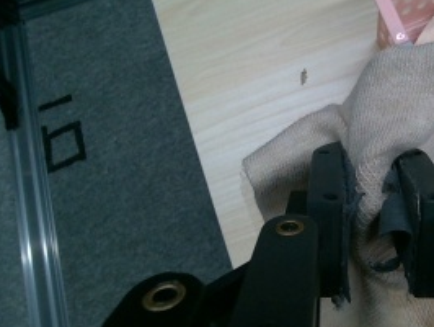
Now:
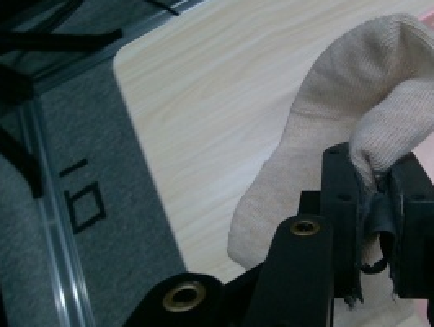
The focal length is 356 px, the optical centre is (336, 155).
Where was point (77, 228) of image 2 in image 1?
[52, 166]
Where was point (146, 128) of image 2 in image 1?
[171, 20]
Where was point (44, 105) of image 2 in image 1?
[30, 33]
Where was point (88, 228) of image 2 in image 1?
[65, 167]
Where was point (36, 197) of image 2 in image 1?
[10, 128]
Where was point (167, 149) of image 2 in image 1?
[193, 45]
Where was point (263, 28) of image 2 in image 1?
out of view
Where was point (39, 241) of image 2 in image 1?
[8, 175]
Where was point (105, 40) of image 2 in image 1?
out of view
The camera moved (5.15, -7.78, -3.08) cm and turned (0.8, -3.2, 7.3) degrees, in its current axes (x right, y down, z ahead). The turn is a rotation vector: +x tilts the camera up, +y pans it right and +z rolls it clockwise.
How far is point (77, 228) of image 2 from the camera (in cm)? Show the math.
Same point in image 1: (52, 166)
Lens distortion: small
Without the rotation = (52, 166) rotated by (-0.8, 3.2, -7.3) degrees = (87, 204)
Parallax in y = 204 - 228 = -24 px
Pixels from centre = 204 - 155 = 49 px
Depth = (focal length × move down - pixels from centre × move ahead) / parallax = (356 × (-7.78) - 49 × (-3.08)) / (-24) = (-2769.68 - (-150.92)) / (-24) = -2618.76 / (-24) = 109.1 cm
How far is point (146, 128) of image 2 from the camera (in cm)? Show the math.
Same point in image 1: (171, 20)
Lens distortion: small
Without the rotation = (171, 20) rotated by (-0.8, 3.2, -7.3) degrees = (180, 49)
Parallax in y = 49 - 128 = -79 px
Pixels from centre = 49 - 155 = -106 px
Depth = (focal length × move down - pixels from centre × move ahead) / parallax = (356 × (-7.78) - (-106) × (-3.08)) / (-79) = (-2769.68 - 326.48) / (-79) = -3096.16 / (-79) = 39.2 cm
